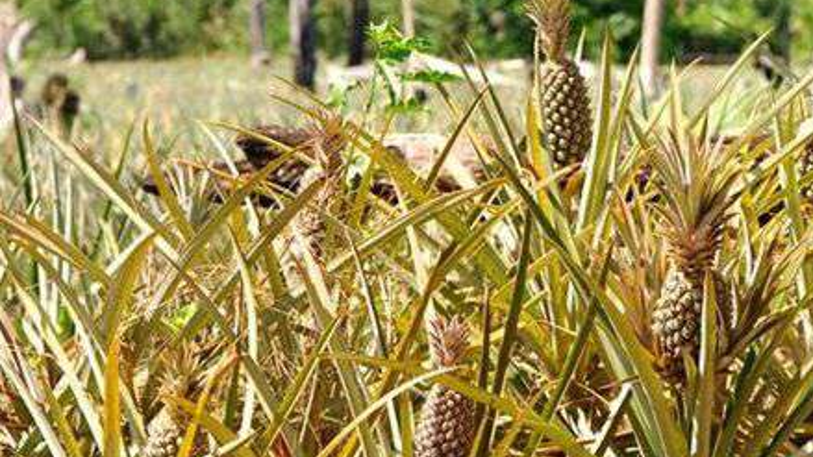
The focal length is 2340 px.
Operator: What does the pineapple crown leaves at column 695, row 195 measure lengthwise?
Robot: 0.6 feet
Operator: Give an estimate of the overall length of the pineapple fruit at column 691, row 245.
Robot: 1.0 feet
